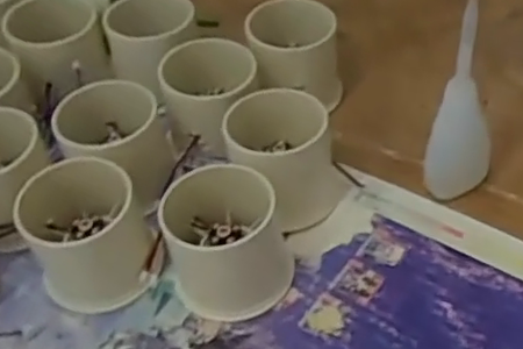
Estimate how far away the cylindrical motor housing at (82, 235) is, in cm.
33.6
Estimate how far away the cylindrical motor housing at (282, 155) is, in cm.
36.6
